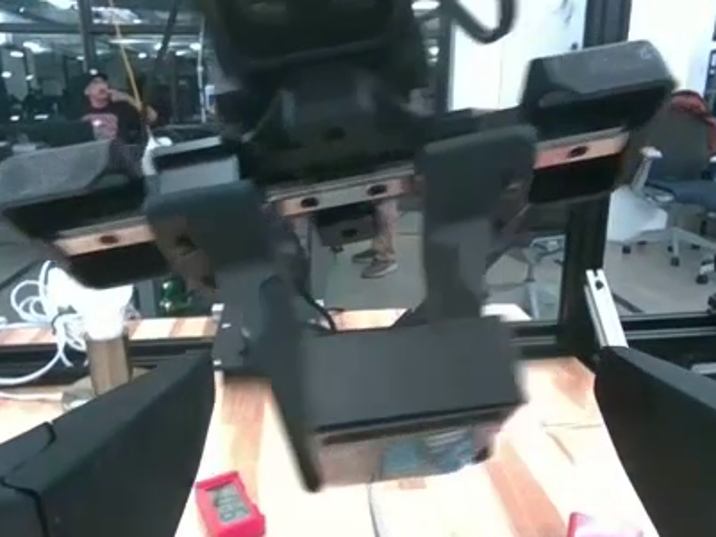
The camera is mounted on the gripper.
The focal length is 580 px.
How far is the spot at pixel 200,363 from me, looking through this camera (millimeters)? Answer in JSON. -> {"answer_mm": 100}
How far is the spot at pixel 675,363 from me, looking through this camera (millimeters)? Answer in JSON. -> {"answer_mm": 713}
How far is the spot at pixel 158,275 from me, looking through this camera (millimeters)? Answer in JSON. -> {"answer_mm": 191}
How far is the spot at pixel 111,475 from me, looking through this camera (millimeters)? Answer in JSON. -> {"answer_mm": 70}
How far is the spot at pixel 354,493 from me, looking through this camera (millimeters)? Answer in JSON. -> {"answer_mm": 454}
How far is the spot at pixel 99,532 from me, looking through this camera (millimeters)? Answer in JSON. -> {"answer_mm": 68}
